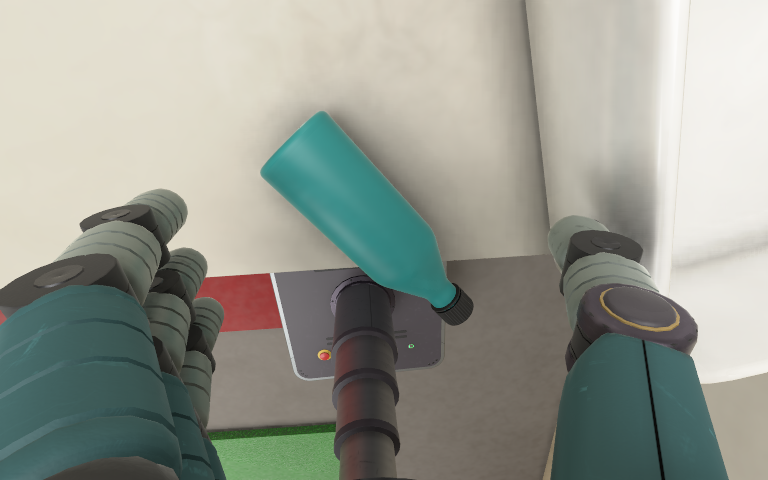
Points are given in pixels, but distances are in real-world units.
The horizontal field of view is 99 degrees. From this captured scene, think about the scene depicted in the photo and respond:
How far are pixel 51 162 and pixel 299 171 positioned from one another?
0.741ft

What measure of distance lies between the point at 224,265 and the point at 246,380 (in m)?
1.50

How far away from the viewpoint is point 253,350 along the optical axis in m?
1.50

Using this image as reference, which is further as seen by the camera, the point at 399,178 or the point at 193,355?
the point at 399,178

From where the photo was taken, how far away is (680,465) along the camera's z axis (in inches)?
2.89

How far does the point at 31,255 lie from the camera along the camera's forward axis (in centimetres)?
30.8

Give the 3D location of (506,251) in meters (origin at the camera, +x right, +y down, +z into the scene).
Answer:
(0.119, 0.011, 0.322)

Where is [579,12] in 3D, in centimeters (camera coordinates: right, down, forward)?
(10.5, -12.2, 17.8)

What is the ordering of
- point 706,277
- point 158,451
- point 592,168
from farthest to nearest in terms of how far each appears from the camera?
point 706,277
point 592,168
point 158,451

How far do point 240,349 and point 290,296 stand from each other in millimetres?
672

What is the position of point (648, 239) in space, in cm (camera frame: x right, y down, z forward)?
(14.2, 0.0, 17.8)

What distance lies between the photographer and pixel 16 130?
26.1 cm

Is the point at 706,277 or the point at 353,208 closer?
the point at 353,208

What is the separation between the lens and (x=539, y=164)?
285mm

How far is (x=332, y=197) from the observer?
0.23 m

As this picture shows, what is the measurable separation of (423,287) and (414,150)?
114 mm

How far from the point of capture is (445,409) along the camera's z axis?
170.9cm

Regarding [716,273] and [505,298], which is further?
[505,298]

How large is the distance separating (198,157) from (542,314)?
1.51m

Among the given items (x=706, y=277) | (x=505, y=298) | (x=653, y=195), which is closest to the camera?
(x=653, y=195)

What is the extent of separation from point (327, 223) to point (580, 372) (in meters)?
0.17

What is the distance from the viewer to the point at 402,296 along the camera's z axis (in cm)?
105.3

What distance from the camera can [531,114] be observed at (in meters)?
0.27
